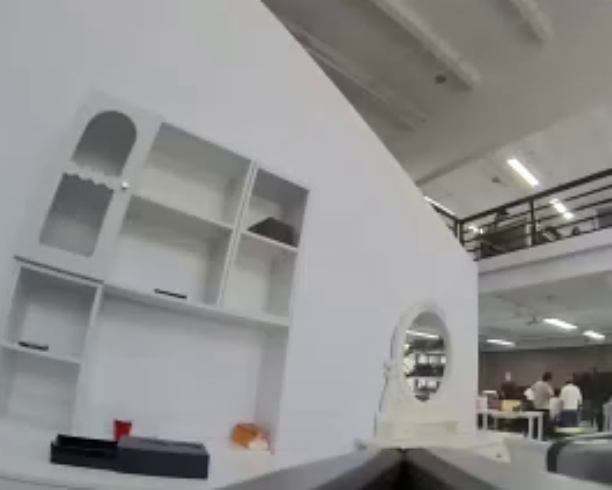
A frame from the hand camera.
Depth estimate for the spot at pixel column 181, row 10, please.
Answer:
172cm
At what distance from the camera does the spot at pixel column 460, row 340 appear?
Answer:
221cm
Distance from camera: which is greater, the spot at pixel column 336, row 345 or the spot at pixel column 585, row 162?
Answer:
The spot at pixel column 585, row 162
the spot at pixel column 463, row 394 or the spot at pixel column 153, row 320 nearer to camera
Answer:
The spot at pixel column 153, row 320
